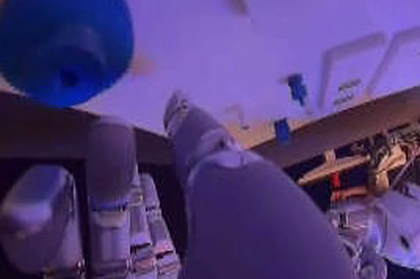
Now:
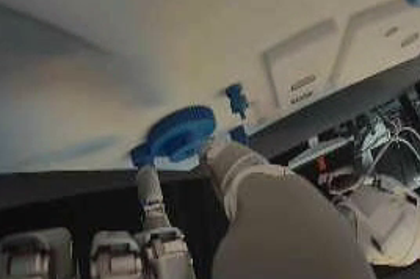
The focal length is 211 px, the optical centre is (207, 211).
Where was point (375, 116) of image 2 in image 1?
[393, 138]
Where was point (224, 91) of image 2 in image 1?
[287, 79]
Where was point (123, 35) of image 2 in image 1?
[245, 1]
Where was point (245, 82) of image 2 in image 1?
[306, 74]
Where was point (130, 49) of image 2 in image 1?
[243, 16]
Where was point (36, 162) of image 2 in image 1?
[109, 108]
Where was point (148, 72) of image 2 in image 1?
[243, 43]
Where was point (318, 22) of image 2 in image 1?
[372, 34]
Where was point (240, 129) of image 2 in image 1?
[284, 121]
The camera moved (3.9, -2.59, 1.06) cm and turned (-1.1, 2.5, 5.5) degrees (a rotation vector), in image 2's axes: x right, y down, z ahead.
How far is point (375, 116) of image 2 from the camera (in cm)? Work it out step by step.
In image 1: (393, 138)
Lens distortion: too large to triangulate
Depth by eye ≈ 99.2 cm
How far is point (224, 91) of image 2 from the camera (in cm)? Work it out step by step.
In image 1: (287, 79)
Lens distortion: too large to triangulate
Depth by eye ≈ 15.2 cm
